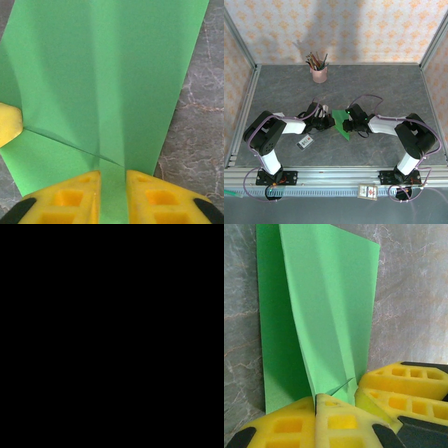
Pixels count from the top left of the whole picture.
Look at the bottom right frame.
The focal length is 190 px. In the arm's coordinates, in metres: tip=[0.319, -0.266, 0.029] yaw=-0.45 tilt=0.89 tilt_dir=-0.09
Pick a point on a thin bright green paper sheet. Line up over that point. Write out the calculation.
Thin bright green paper sheet: at (328, 292)
Going straight down, the gripper lands at: (299, 395)
Offset right in the image ~ 0.025 m
Offset up in the image ~ 0.056 m
Image right, in the arm's axes = (cos(yaw), sin(yaw)) = (cos(-0.45), sin(-0.45)) = (0.900, -0.435)
Image up, in the arm's axes = (-sin(yaw), cos(yaw)) = (0.435, 0.900)
Move = offset right * image right + offset up * image up = 0.025 * (0.900, -0.435) + 0.056 * (0.435, 0.900) = (0.047, 0.040) m
New position = tip + move = (0.319, -0.266) + (0.047, 0.040) = (0.366, -0.226) m
Length of the move = sqrt(0.047**2 + 0.040**2) = 0.062 m
Lined up to begin with (within 0.02 m)? 0.062 >= 0.02, so no
